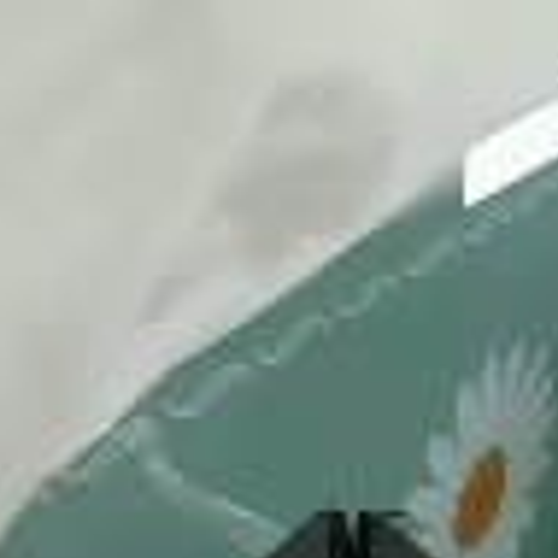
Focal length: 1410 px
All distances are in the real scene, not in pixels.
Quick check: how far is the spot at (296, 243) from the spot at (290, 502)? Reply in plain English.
7.7 cm or so.
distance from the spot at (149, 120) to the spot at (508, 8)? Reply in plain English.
I get 15.7 cm.
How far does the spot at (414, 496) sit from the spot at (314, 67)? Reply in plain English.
Around 16.8 cm, point to point.
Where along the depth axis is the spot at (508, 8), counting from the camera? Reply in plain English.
Maybe 41.5 cm.
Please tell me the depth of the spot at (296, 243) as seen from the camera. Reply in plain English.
Somewhere near 35.6 cm.
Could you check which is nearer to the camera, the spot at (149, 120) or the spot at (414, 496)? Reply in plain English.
Looks like the spot at (149, 120).
